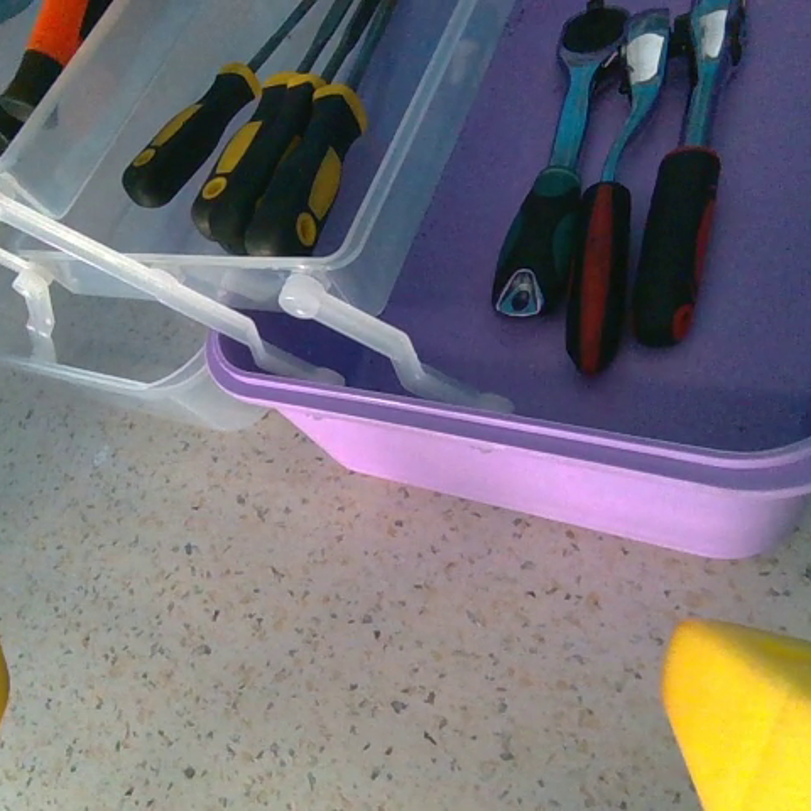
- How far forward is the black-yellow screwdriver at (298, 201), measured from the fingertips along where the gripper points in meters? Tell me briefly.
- 0.106 m along the approach axis.
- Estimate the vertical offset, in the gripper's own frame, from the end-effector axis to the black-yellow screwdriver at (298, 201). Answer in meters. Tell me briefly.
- You'd move 0.046 m up.
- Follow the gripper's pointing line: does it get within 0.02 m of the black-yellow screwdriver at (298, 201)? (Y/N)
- N.
